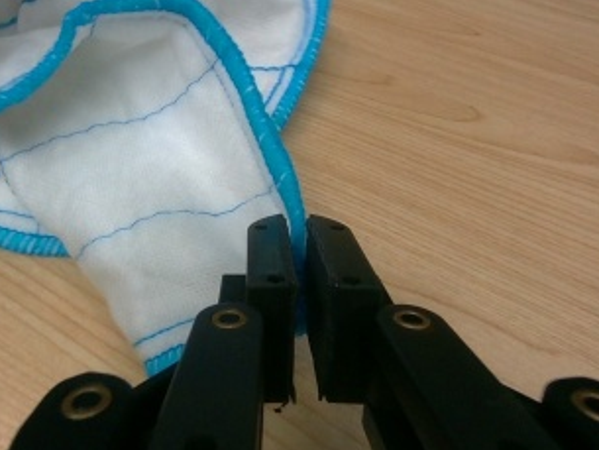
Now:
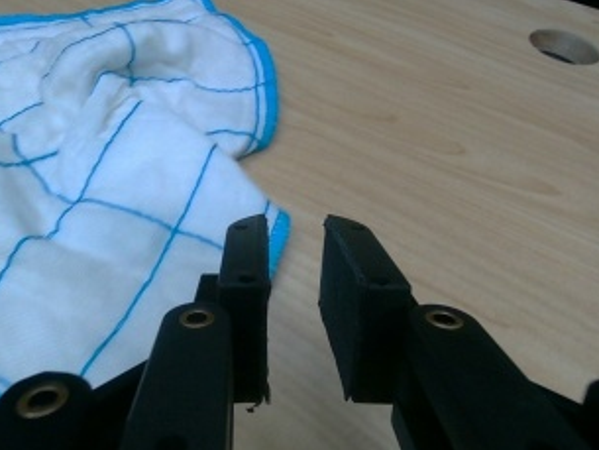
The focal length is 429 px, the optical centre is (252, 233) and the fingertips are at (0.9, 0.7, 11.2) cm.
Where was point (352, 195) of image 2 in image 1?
[344, 185]
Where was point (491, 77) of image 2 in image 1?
[506, 19]
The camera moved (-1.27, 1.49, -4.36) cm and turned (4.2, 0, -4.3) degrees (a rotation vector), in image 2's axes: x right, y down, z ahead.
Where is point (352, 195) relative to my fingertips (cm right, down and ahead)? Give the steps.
In image 1: (344, 185)
Lens distortion: small
With the camera's turn undone = (344, 185) rotated by (-4.2, 0, 4.3) degrees = (346, 224)
Shift in y = 224 - 195 = 29 px
Pixels from centre = 224 - 233 = -9 px
Depth = (focal length * move down - pixels from centre * move ahead) / shift = (429 * 1.49 - (-9) * (-4.36)) / 29 = (639.21 - 39.24) / 29 = 599.97 / 29 = 20.7 cm
Right of the camera = (x - centre x) * depth / focal length = (352 - 252) * 20.7 / 429 = 4.8 cm
Down from the camera = (y - centre y) * depth / focal length = (195 - 233) * 20.7 / 429 = -1.8 cm
From the fingertips = (right, down, depth) - fingertips = (4.8, -1.8, 20.7) - (0.9, 0.7, 11.2) = (3.9, -2.5, 9.5) cm
If I closed now, would that point be between the fingertips? no
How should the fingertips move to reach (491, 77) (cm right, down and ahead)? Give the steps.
In image 1: (506, 19)
Lens distortion: small
With the camera's turn undone = (506, 19) rotated by (-4.2, 0, 4.3) degrees = (512, 76)
Shift in x = 512 - 491 = 21 px
Pixels from centre = 512 - 252 = 260 px
Depth = (focal length * move right - pixels from centre * move ahead) / shift = (429 * (-1.27) - 260 * (-4.36)) / 21 = (-544.83 - (-1133.6)) / 21 = 588.77 / 21 = 28.0 cm
Right of the camera ~ 15.8 cm
Down from the camera ~ -10.2 cm
From the fingertips = (right, down, depth) - fingertips = (15.8, -10.2, 28.0) - (0.9, 0.7, 11.2) = (14.9, -10.9, 16.8) cm
If I closed now, would that point be between the fingertips? no
